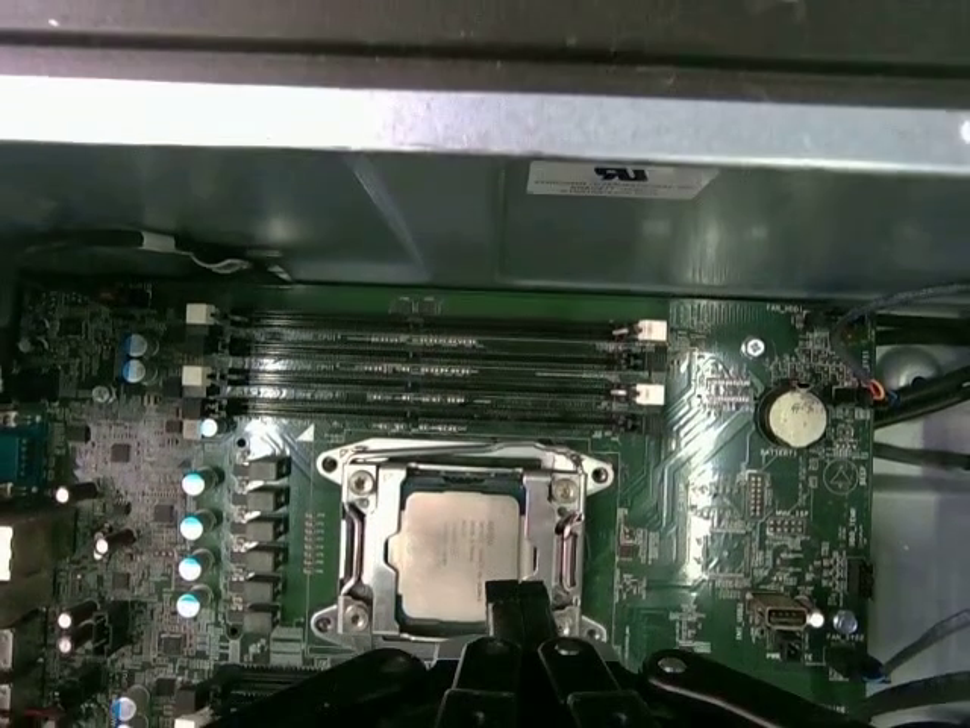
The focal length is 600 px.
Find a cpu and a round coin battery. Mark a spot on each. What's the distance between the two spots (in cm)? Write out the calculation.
Cpu: at (447, 552), depth ≈ 20.1 cm
Round coin battery: at (791, 416), depth ≈ 20.4 cm
Gap across the image ≈ 12.5 cm
Depth gap = 20.4 - 20.1 = 0.3 cm
Straight-line distance = √(gap across the image² + depth gap²) = √(12.5² + 0.3²) = 12.5 cm
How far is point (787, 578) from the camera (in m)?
0.209
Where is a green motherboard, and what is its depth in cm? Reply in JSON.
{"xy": [728, 501], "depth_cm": 20.9}
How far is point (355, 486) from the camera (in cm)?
20.4
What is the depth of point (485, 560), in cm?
20.1
